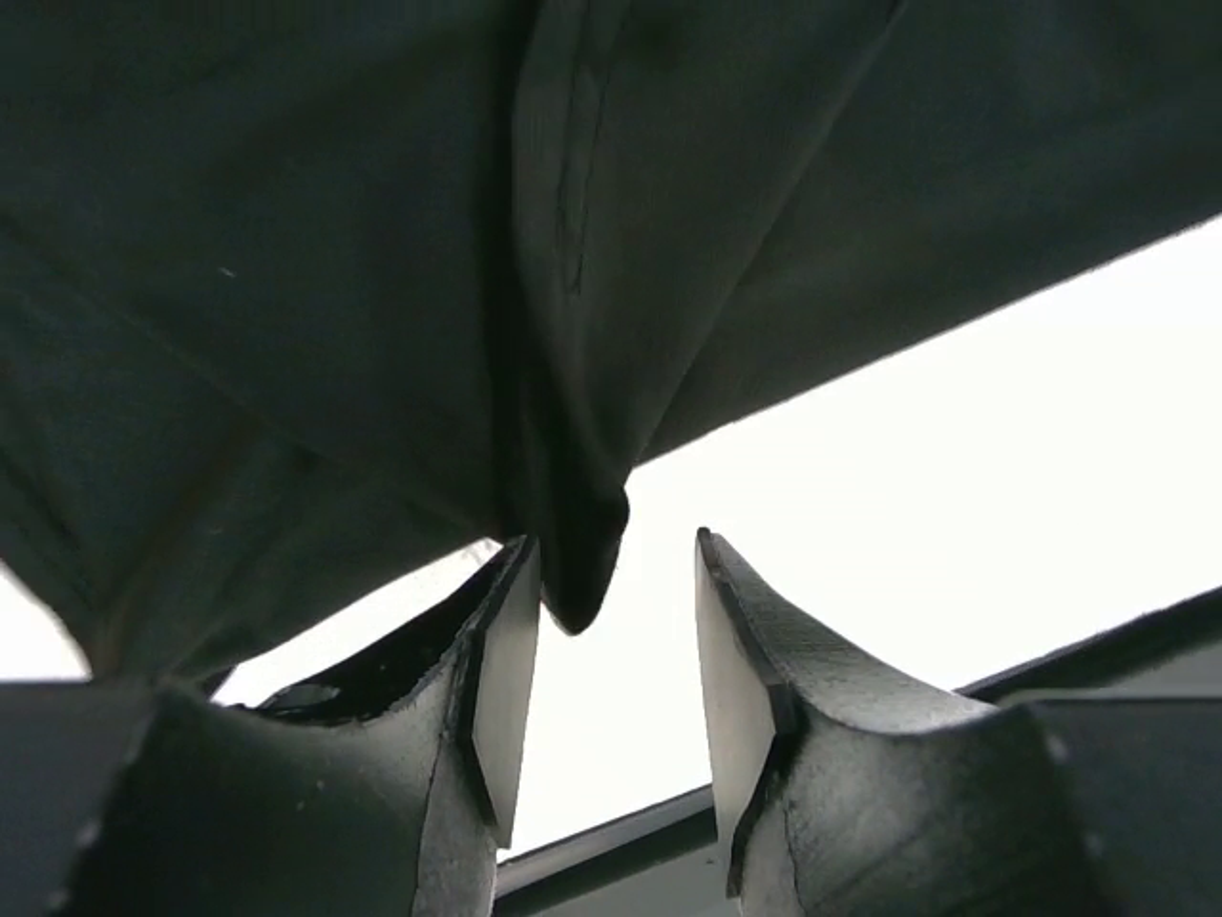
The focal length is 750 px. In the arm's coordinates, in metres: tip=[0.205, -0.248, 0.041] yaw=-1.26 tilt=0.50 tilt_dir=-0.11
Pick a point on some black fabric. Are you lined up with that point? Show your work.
Black fabric: pixel (371, 277)
Spot straight below the gripper: (593, 505)
Offset right in the image ~ -0.041 m
Offset up in the image ~ 0.053 m
Image right, in the arm's axes = (cos(yaw), sin(yaw)) = (cos(-1.26), sin(-1.26)) = (0.306, -0.952)
Image up, in the arm's axes = (-sin(yaw), cos(yaw)) = (0.952, 0.306)
Move = offset right * image right + offset up * image up = -0.041 * (0.306, -0.952) + 0.053 * (0.952, 0.306) = (0.038, 0.055) m
Target = tip + move = (0.205, -0.248) + (0.038, 0.055) = (0.243, -0.193) m
Distance to move = sqrt(0.038**2 + 0.055**2) = 0.067 m
Lined up (within 0.02 m)? 0.067 >= 0.02, so no
